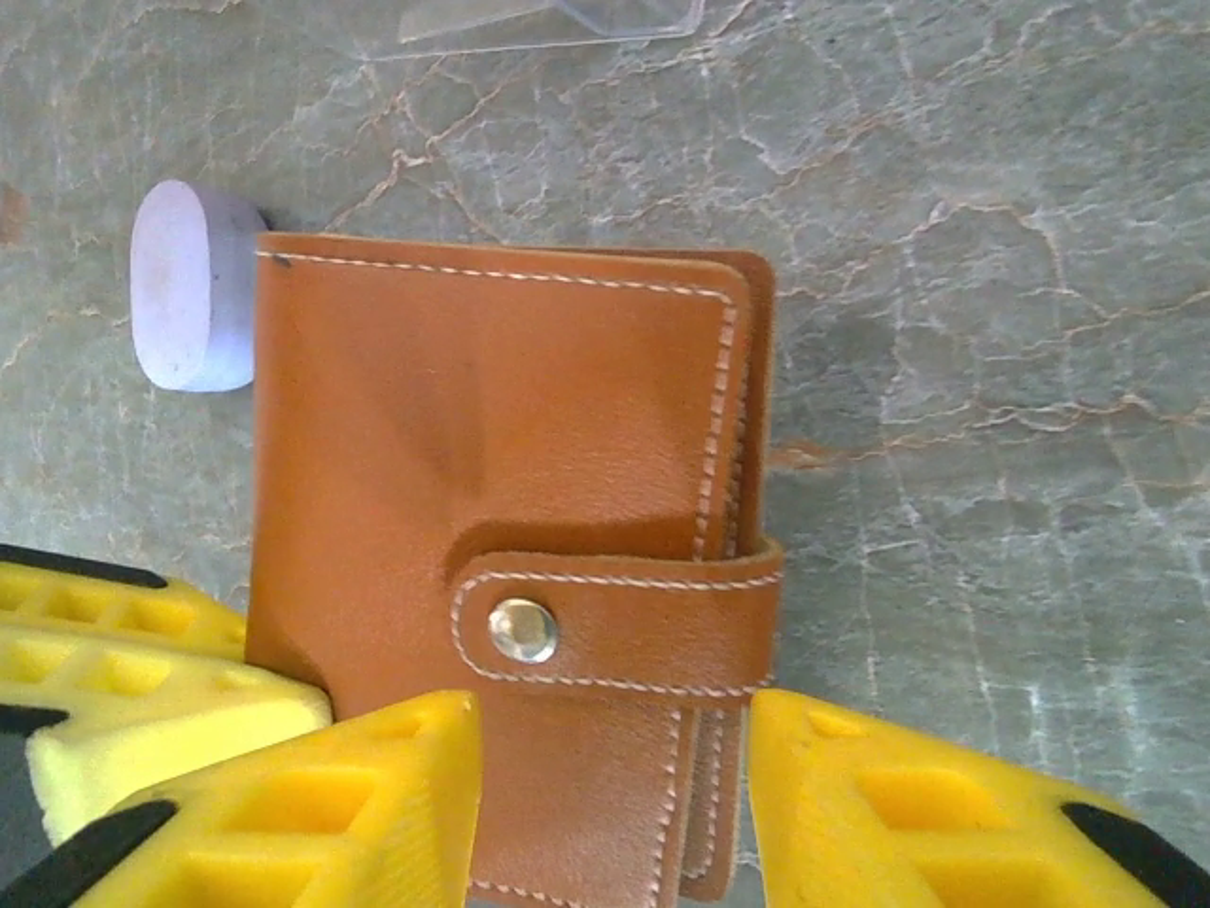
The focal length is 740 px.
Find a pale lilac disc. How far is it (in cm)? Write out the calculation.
Pixel: (190, 282)
Endpoints: (182, 389), (204, 190)
Span in pixels = sqrt((204 - 182)^2 + (389 - 190)^2) = 200 px
Actual span ≈ 5.6 cm
Distance from the camera = focal length * actual span / span in pixels = 740 * 5.6 / 200 = 20.7 cm
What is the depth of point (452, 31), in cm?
18.4
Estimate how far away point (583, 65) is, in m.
0.166
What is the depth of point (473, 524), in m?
0.106
